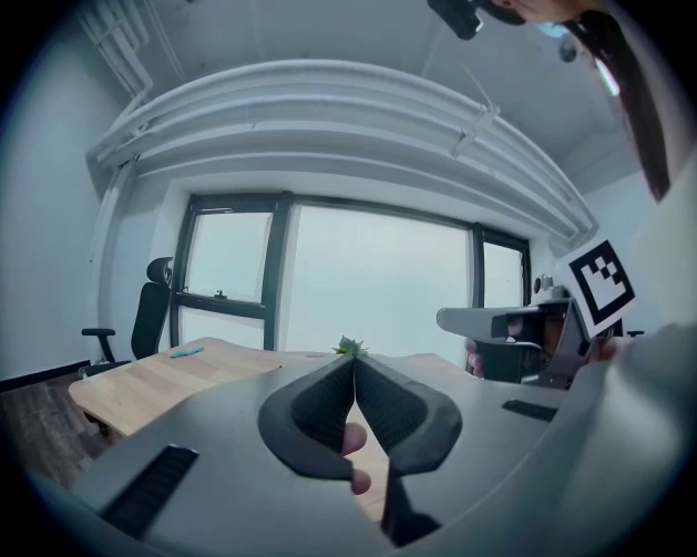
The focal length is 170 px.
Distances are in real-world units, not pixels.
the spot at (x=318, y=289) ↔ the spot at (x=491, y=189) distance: 1667 mm
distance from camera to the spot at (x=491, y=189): 1058 mm
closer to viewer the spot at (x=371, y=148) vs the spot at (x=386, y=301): the spot at (x=371, y=148)
